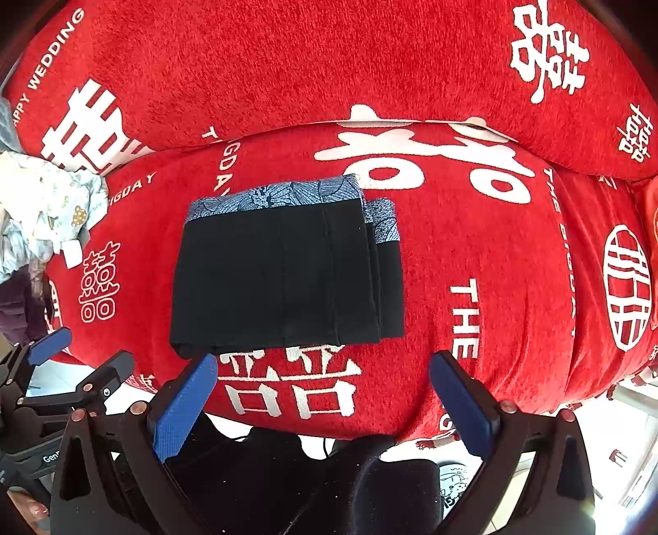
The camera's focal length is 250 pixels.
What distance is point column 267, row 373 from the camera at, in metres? 0.314 m
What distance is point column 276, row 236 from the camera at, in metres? 0.272 m
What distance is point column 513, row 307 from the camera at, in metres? 0.271 m
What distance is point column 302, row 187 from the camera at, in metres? 0.270 m
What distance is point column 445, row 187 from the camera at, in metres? 0.313 m
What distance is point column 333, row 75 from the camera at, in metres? 0.245 m
